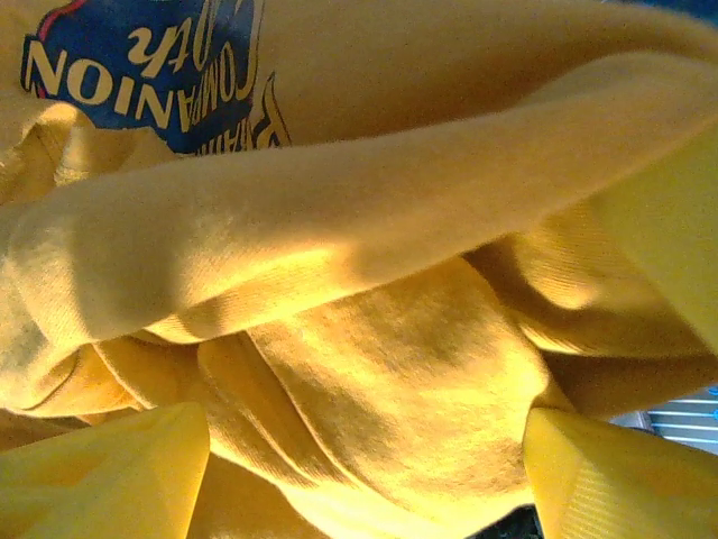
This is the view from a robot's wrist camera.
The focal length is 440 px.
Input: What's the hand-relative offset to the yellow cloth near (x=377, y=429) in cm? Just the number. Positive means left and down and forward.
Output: -0.3, +0.3, +0.3
